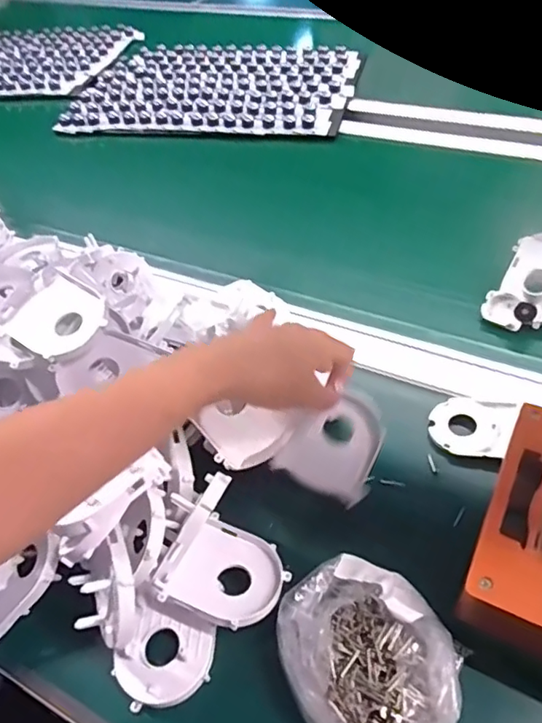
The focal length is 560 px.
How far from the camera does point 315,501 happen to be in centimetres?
42.7

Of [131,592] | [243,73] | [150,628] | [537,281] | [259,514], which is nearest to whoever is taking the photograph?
[131,592]

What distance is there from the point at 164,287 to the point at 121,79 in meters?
0.604

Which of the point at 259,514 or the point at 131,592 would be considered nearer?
the point at 131,592

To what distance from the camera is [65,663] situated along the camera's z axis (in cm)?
38.2

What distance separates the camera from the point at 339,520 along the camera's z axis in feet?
1.403

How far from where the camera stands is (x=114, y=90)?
952 mm

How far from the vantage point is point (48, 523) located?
0.304 metres

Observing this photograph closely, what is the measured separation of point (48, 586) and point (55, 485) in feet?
0.402

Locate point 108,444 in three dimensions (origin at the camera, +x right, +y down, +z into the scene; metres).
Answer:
(-0.091, 0.046, 0.313)

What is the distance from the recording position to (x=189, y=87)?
93.8cm

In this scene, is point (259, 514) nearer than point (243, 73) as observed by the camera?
Yes

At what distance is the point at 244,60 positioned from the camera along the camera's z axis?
3.289 ft

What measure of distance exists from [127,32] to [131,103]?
35.1cm

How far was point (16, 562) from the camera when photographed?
1.302 ft

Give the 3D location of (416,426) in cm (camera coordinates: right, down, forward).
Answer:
(12.3, 5.5, 47.3)

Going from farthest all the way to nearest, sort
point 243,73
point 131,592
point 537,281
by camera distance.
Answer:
point 243,73 > point 537,281 > point 131,592

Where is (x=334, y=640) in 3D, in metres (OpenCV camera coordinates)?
(0.040, 0.177, 0.354)

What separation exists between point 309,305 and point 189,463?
0.811 feet

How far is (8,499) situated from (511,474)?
0.300m

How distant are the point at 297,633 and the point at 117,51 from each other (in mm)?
1134

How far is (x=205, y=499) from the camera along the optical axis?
0.362 m

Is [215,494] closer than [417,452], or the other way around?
[215,494]
